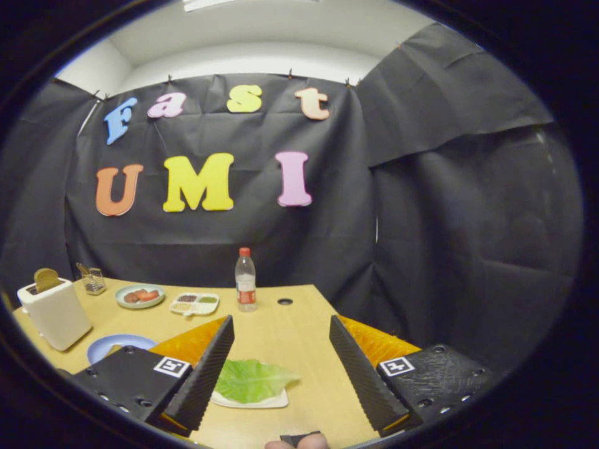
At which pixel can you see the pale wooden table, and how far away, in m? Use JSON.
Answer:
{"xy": [289, 327], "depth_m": 0.475}

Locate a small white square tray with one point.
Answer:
(252,401)

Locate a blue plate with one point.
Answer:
(118, 345)

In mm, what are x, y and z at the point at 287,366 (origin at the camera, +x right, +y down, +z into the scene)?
(-19, 326, 301)

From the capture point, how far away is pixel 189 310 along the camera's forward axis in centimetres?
49.7

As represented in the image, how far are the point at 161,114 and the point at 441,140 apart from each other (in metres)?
1.38

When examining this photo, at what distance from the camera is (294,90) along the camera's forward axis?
3.197 feet

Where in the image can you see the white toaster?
(55, 312)

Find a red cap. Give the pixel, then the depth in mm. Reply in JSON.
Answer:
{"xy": [244, 252], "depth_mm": 583}

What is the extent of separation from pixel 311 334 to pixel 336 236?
2.144 ft

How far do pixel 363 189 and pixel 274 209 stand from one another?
18.84 inches

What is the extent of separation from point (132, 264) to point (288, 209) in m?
0.89

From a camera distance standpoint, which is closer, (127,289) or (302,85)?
(127,289)

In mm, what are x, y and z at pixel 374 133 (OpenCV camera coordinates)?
(413, -568, 929)

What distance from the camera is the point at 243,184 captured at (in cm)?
92.6

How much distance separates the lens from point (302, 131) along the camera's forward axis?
1.00 m

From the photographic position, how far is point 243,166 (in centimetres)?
92.5

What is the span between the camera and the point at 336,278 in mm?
1018

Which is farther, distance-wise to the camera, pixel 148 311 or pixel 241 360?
pixel 148 311

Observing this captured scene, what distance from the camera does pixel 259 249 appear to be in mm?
942

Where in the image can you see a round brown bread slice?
(47, 278)

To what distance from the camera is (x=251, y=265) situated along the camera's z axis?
1.932 ft

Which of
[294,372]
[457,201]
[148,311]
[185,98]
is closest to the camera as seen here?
[294,372]
